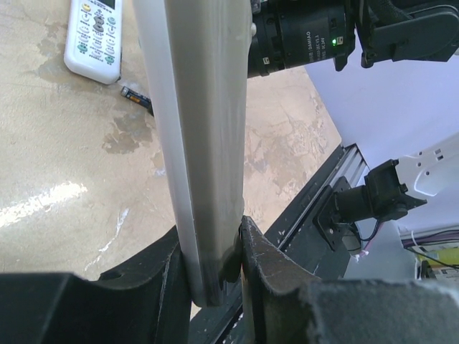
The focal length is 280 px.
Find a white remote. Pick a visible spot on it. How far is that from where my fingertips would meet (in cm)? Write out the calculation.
Where the fingertips would meet: at (218, 220), depth ≈ 14.8 cm
White remote: at (93, 46), depth ≈ 26.9 cm
Ahead = object depth - fingertip depth = 26.9 - 14.8 = 12.1 cm
Right of the fingertips ≈ -12.9 cm
Down from the fingertips ≈ -14.9 cm
Total distance = √(ahead² + right² + down²) = √(12.1² + (-12.9)² + (-14.9)²) = 23.1 cm
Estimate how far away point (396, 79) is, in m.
0.661
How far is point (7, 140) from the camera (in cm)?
21.2
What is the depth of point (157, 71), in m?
0.053
